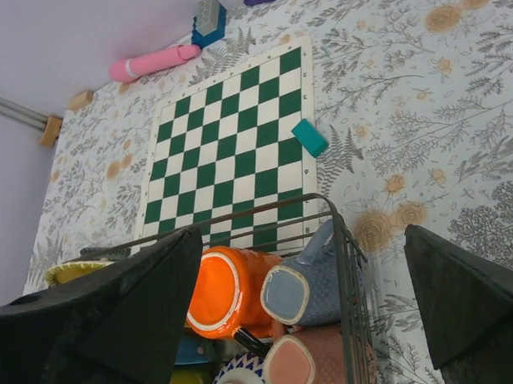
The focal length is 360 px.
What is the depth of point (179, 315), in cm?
12.2
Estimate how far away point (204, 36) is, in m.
0.632
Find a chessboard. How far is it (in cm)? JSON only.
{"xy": [231, 164], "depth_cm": 52.0}
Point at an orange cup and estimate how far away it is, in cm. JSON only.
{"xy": [226, 315], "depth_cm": 30.9}
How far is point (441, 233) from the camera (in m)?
0.346
